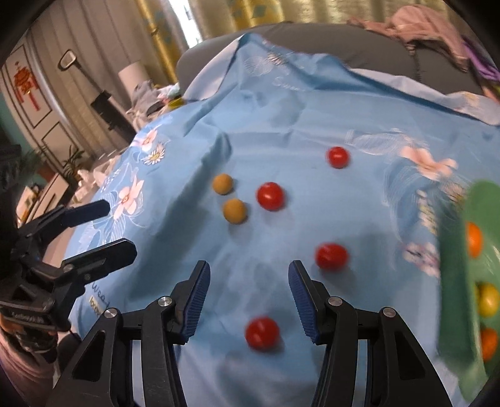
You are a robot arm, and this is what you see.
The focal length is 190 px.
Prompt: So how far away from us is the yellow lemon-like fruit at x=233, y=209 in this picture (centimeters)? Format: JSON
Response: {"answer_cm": 20.6}

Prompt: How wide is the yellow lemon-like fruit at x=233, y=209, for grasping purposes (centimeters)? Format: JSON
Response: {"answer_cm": 2.6}

